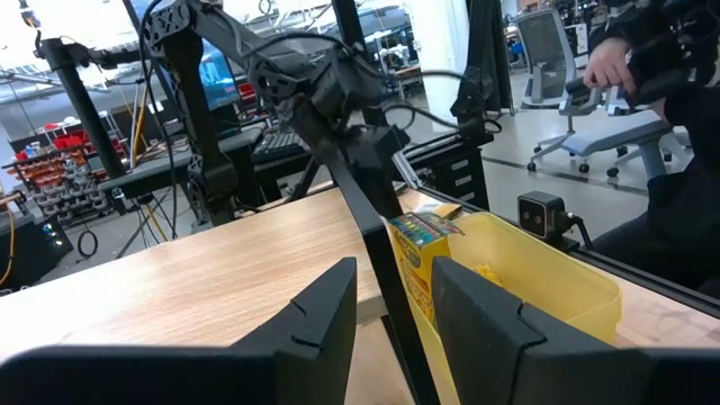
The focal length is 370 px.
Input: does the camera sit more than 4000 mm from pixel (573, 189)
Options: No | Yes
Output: No
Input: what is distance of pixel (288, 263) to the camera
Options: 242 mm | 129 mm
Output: 242 mm
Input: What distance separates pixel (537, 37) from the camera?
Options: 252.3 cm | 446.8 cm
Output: 252.3 cm
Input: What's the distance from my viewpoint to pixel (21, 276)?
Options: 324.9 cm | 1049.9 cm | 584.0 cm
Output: 324.9 cm
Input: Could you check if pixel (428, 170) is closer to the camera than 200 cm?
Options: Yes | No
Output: Yes
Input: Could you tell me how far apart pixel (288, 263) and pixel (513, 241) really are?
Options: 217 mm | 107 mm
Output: 217 mm
